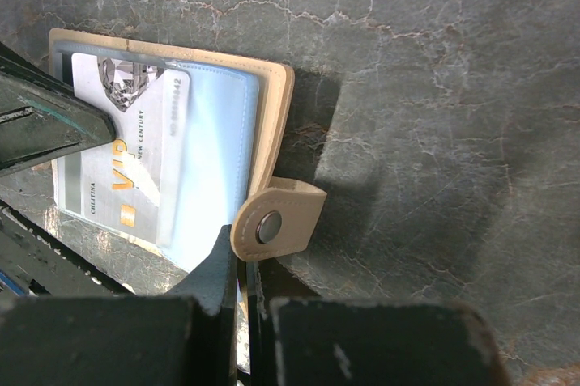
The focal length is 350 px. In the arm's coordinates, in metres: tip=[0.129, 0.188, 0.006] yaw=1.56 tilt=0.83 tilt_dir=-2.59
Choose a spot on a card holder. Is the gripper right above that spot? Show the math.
Card holder: pixel (274, 223)
Spot straight below the gripper: (250, 228)
Error right in the image: about 0.029 m
Error up in the image: about 0.017 m
Image right, in the arm's axes = (cos(yaw), sin(yaw)) = (cos(1.56), sin(1.56)) = (0.011, 1.000)
Image up, in the arm's axes = (-sin(yaw), cos(yaw)) = (-1.000, 0.011)
Move = error right * image right + error up * image up = 0.029 * (0.011, 1.000) + 0.017 * (-1.000, 0.011) = (-0.017, 0.029) m
Goal = tip + move = (0.129, 0.188) + (-0.017, 0.029) = (0.112, 0.217) m
Length of the move = sqrt((-0.017)^2 + 0.029^2) = 0.034 m
Lined up (within 0.02 m)? 0.034 >= 0.02, so no
